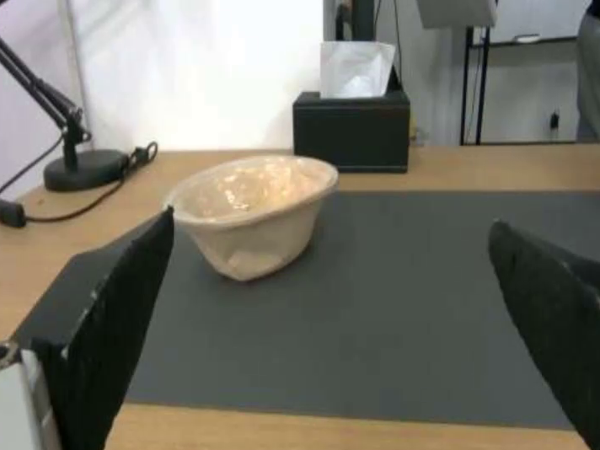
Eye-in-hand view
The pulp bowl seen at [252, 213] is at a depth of thirty-eight centimetres.
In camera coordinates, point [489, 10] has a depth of one hundred sixty-seven centimetres.
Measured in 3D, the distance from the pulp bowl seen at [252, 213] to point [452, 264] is twenty-two centimetres.
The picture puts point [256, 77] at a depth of eighty-six centimetres.
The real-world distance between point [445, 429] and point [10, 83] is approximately one hundred one centimetres.
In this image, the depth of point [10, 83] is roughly eighty-eight centimetres.
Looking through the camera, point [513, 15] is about two hundred fifty-six centimetres away.
